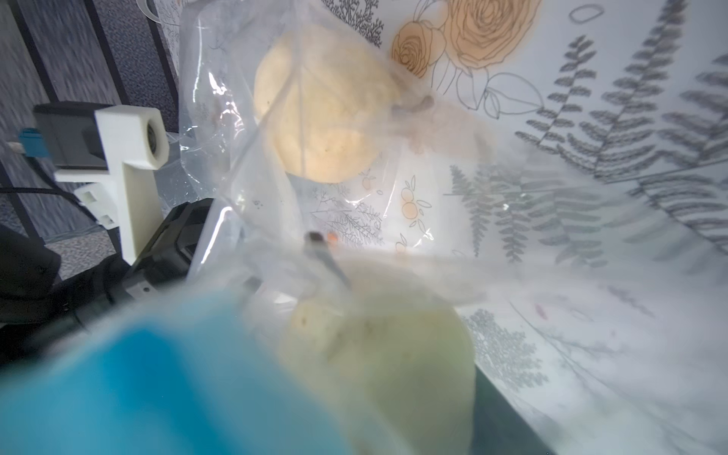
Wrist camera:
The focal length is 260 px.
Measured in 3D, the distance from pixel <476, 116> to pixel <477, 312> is 10 centimetres.
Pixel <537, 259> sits 12 centimetres from the camera.
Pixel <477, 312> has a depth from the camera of 15 centimetres.
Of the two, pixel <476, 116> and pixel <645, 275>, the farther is pixel <476, 116>.
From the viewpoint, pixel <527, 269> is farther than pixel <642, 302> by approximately 3 centimetres.
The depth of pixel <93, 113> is 14 centimetres.
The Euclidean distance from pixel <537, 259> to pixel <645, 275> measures 3 centimetres.
